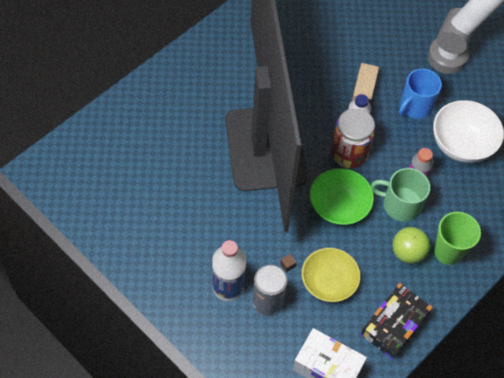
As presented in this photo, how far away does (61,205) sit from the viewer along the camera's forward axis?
205.9cm

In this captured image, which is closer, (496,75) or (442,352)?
(496,75)

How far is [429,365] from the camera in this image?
2565mm

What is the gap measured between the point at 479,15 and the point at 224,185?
0.692m

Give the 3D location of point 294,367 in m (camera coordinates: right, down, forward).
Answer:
(0.087, 0.360, 1.870)

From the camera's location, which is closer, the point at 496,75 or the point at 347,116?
the point at 347,116

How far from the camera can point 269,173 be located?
6.910 ft

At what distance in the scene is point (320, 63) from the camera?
89.59 inches

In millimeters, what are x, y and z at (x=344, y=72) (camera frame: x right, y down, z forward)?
(226, -284, 2264)

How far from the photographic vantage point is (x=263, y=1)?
1895 mm

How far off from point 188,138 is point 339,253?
453 mm

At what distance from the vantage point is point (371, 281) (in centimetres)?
199.5

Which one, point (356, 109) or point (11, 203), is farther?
point (356, 109)

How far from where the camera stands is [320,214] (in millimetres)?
2022

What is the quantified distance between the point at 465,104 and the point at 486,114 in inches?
2.09

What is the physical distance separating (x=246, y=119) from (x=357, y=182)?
12.10 inches

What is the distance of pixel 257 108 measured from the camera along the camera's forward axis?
1.952 metres
